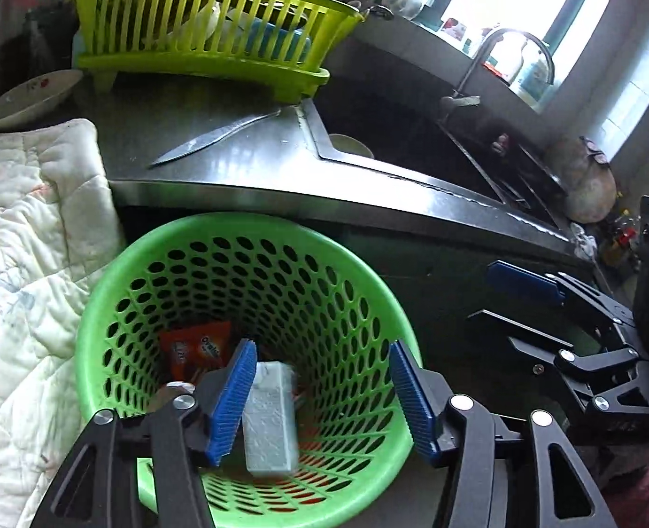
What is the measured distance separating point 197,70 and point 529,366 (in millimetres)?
458

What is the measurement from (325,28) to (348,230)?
28.1cm

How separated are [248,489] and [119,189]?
11.36 inches

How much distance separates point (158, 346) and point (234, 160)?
21.2cm

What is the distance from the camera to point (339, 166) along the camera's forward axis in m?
0.318

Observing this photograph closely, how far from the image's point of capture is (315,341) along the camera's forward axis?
0.343 metres

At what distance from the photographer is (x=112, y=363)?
168mm

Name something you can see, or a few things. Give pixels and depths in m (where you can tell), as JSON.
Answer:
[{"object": "knife", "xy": [212, 139], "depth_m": 0.270}, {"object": "white bowl", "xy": [29, 97]}, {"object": "pale blue-white carton", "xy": [269, 419]}, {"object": "quilted cloth", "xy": [6, 259]}, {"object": "yellow-green dish rack", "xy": [208, 38], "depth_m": 0.278}, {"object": "orange snack wrapper", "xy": [198, 349], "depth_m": 0.291}]

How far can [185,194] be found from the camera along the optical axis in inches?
9.03

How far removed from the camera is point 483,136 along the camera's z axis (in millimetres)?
813

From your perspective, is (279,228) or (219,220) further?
(279,228)

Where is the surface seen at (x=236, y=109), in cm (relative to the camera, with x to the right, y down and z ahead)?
(-11.4, -20.2, 32.7)

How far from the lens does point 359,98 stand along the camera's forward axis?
65.0 cm

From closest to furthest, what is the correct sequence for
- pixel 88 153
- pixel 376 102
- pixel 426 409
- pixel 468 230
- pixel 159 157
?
pixel 426 409 → pixel 88 153 → pixel 159 157 → pixel 468 230 → pixel 376 102

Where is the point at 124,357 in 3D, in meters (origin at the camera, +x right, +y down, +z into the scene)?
(-0.168, 0.077, 0.191)

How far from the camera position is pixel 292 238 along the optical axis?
27.6cm

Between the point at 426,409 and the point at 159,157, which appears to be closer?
the point at 426,409

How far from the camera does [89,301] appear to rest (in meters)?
0.156
